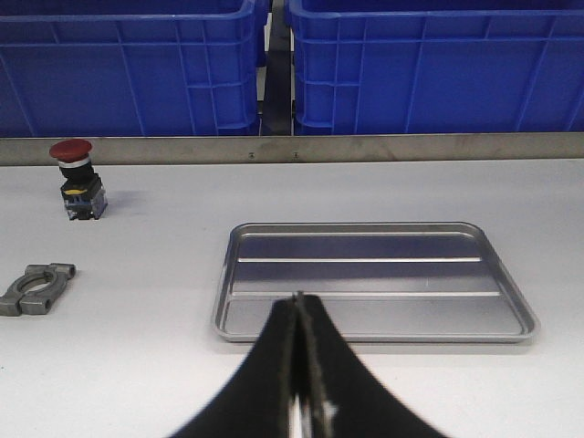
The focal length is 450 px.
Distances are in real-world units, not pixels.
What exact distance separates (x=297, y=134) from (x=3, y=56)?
1.093ft

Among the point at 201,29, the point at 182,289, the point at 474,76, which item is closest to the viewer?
the point at 182,289

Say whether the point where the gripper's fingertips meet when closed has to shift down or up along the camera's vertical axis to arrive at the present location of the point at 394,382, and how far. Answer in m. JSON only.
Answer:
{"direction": "down", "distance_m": 0.078}

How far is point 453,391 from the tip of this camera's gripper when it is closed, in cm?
20.6

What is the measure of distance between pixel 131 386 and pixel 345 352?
25.2cm

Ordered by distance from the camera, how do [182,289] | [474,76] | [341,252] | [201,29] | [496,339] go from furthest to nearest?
1. [474,76]
2. [201,29]
3. [341,252]
4. [182,289]
5. [496,339]

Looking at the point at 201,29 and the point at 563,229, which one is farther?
the point at 201,29

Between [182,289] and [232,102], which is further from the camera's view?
[232,102]

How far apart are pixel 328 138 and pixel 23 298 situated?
1.136ft

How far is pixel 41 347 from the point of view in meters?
0.322

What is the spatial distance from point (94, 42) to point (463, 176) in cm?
42.8

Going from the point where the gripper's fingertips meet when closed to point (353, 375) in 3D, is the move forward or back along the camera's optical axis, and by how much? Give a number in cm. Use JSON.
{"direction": "back", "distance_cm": 4.0}

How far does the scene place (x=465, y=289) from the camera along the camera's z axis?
35.5 centimetres

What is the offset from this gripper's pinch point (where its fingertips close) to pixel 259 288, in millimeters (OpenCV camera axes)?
(-30, 33, 248)

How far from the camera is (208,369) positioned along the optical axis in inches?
11.85

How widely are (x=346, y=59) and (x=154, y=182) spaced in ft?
0.842

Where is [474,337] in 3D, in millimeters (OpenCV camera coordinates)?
(123, 87, 308)

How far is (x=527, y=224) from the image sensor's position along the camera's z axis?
1.418ft

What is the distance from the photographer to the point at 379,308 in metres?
0.341

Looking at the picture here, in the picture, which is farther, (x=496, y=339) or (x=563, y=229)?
(x=563, y=229)

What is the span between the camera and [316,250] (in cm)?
40.4

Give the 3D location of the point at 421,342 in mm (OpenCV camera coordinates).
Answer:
(88, 93, 315)

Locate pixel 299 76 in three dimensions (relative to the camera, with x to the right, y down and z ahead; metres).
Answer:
(0.005, -0.152, 0.510)

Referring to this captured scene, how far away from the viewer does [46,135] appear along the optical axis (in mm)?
548

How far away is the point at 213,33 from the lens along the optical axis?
0.466m

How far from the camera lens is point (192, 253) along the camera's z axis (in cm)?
40.9

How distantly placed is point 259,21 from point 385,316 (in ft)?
1.265
